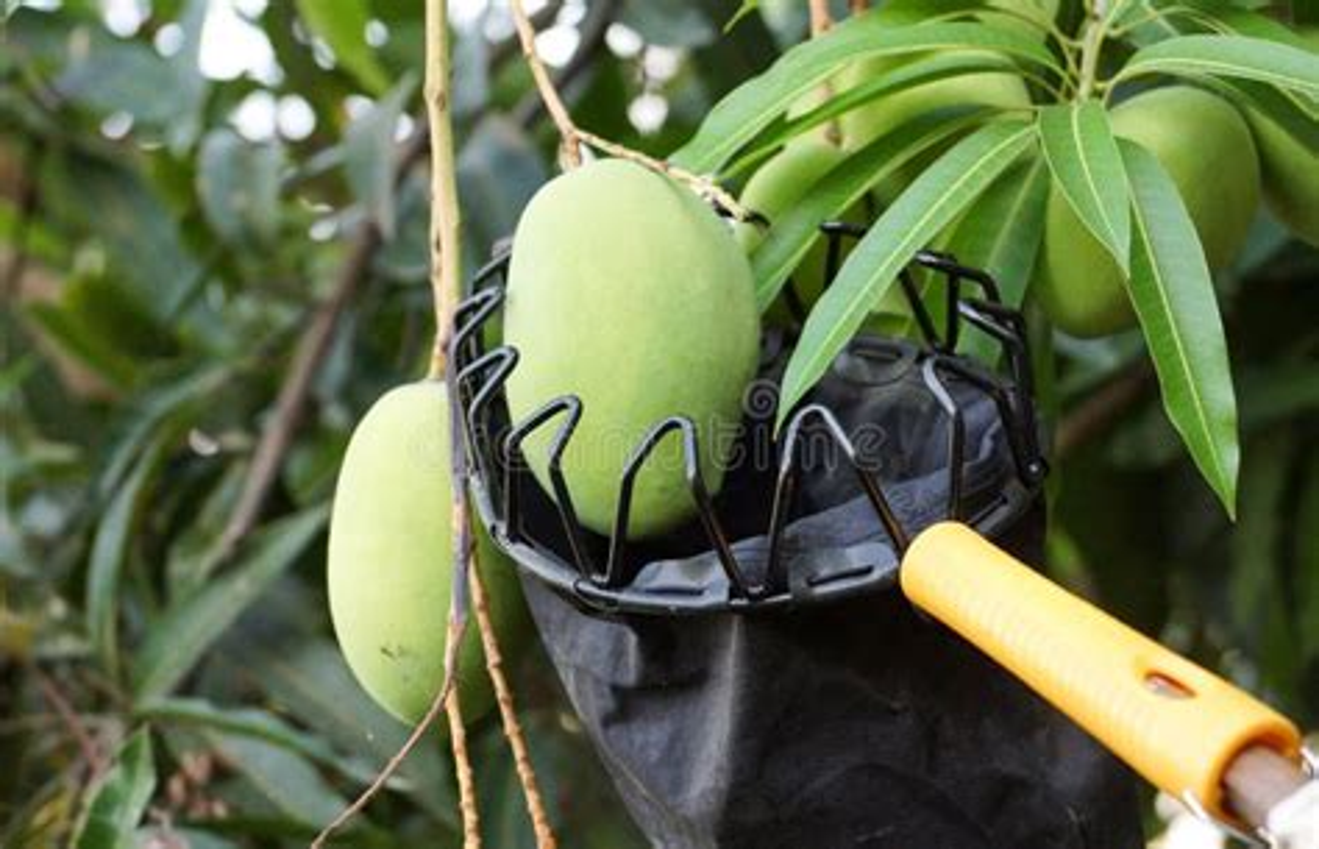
From the camera's viewpoint, is the large green mango @ (630, 332) closer in than the yellow plastic handle? Write 1 for yes and 0 for no.
0
How much distance separates the camera from the green leaf @ (827, 62)? Tell me briefly.
About 100.4 centimetres.
Could you work out the distance between the yellow plastic handle @ (1092, 666) and the green leaf @ (827, 62)? Tell me briefly.
~30.3 centimetres
Distance, the large green mango @ (630, 332) to pixel (1189, 377)? Tell me briefly.
They're about 16.1 centimetres apart.
Looking from the camera, how much further away is pixel (1033, 229) than pixel (838, 591)? Tell me briefly.
I'd say 19.2 centimetres.
